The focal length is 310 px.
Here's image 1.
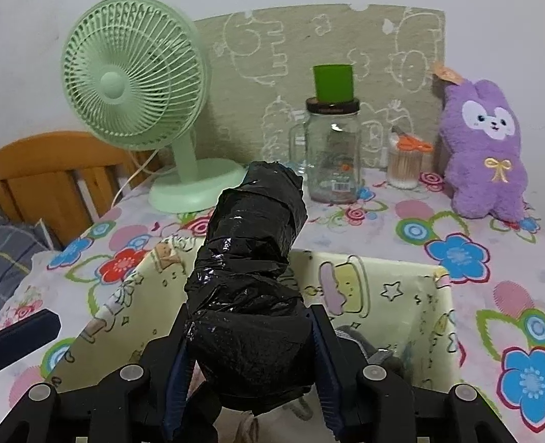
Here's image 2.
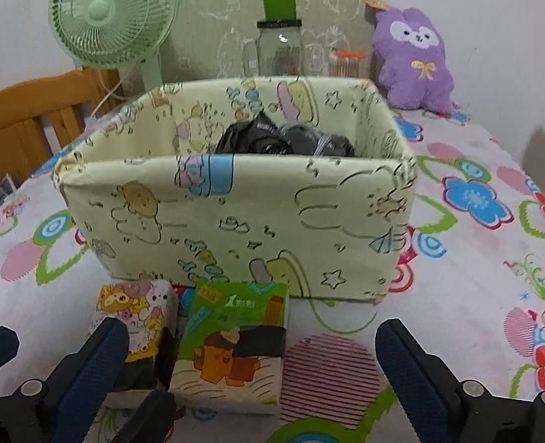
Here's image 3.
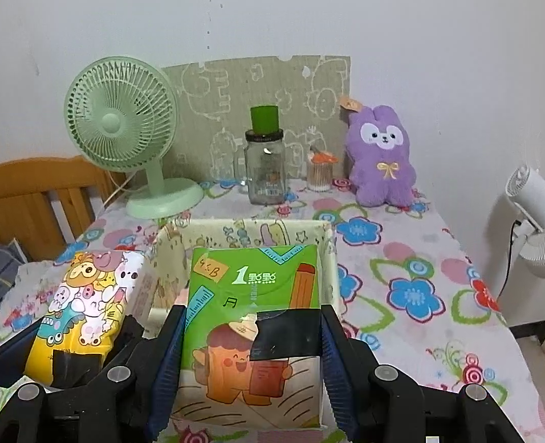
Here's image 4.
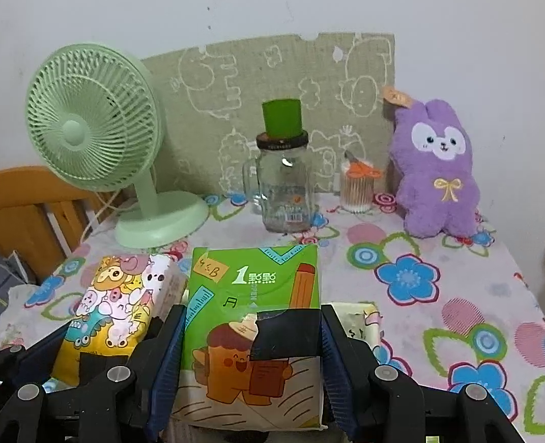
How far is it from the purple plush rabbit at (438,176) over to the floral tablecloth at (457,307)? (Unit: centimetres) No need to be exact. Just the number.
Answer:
19
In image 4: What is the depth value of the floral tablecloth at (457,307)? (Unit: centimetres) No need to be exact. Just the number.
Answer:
30
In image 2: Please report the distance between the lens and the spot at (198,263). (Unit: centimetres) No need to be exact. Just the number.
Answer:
18
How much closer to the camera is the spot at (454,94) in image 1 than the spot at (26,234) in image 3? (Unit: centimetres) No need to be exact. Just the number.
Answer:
44
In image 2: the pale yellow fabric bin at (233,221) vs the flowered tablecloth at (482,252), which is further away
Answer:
flowered tablecloth
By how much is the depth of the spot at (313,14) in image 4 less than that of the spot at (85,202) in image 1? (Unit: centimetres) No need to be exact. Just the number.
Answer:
35
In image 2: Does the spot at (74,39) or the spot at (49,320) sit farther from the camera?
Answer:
spot at (74,39)
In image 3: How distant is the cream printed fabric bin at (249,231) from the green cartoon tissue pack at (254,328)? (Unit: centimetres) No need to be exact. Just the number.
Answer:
27
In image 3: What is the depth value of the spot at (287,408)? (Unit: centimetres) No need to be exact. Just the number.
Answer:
8
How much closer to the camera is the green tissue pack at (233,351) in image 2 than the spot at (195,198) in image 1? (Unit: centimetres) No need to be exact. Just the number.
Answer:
32
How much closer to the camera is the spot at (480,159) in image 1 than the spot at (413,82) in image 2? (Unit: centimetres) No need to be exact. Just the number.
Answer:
8
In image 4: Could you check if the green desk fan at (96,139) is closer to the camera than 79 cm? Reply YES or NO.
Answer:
YES
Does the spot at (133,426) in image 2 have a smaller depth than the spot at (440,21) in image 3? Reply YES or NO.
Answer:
YES
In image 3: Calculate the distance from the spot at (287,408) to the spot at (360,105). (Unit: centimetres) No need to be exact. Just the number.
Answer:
66
